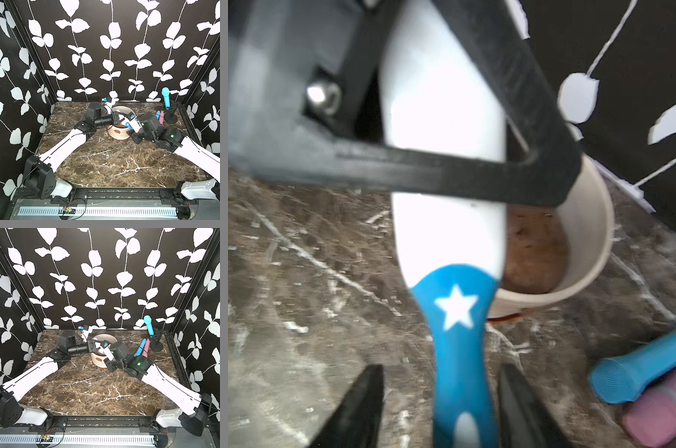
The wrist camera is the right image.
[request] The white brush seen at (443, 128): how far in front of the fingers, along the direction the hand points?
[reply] 1.0 cm
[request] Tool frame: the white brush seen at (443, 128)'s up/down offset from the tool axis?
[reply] Up by 8.1 cm
